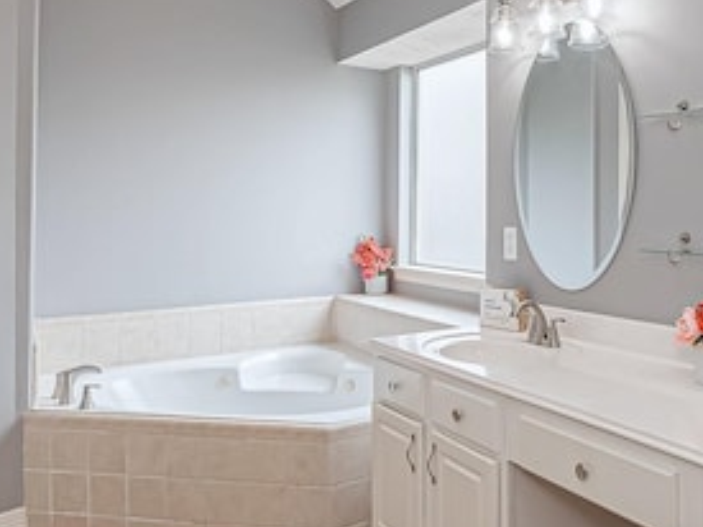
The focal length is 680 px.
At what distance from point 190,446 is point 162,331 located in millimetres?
1115

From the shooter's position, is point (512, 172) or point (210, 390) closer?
point (512, 172)

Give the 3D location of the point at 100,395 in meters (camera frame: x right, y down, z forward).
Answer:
(-1.06, 0.56, 3.29)

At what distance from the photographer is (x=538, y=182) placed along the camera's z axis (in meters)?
2.48

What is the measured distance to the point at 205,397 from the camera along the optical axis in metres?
3.57

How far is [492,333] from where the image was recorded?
2.47m

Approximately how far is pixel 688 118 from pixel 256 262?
2.60 m

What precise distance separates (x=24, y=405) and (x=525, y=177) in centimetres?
210

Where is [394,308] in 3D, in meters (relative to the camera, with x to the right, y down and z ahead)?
(0.26, 0.22, 3.60)

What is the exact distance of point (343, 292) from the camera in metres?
4.17

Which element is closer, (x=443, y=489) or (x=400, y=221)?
(x=443, y=489)

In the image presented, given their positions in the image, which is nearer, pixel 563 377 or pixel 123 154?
pixel 563 377

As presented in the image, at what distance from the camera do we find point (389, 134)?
4.18 meters

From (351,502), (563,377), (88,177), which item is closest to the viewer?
(563,377)

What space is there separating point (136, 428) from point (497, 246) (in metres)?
1.53

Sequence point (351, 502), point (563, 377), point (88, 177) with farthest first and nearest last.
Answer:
point (88, 177) → point (351, 502) → point (563, 377)

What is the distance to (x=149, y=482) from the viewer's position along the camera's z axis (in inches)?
108

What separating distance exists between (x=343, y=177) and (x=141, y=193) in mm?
1127

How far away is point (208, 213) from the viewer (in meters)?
3.79

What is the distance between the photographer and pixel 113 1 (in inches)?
137

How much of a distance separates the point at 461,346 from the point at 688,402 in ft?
2.86

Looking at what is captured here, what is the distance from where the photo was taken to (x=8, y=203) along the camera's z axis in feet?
9.06

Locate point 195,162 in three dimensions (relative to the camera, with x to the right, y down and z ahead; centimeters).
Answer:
(-79, -55, 374)
